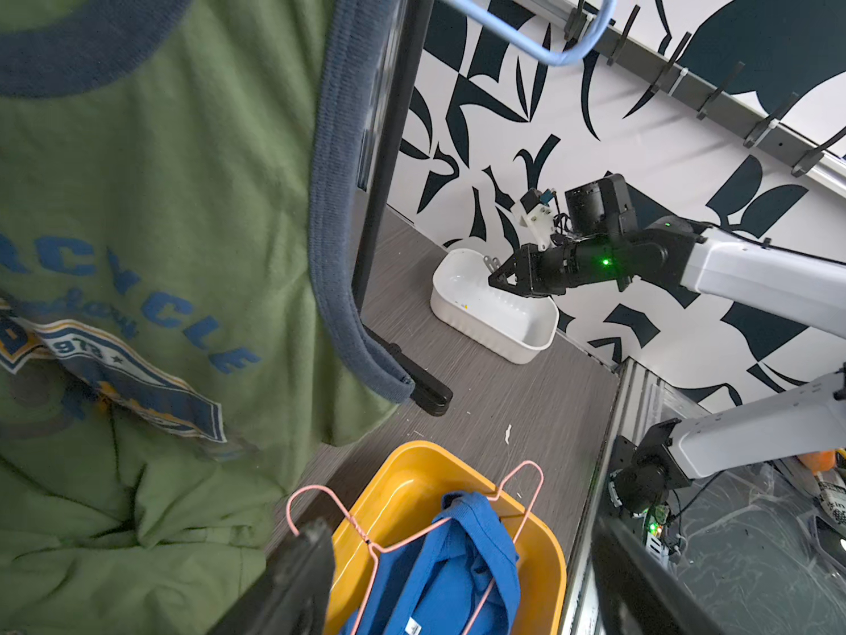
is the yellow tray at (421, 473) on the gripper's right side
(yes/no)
No.
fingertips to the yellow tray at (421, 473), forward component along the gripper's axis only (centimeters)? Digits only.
31.1
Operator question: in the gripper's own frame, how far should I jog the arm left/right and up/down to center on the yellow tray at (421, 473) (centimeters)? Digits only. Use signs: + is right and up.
(-4.7, -30.3)
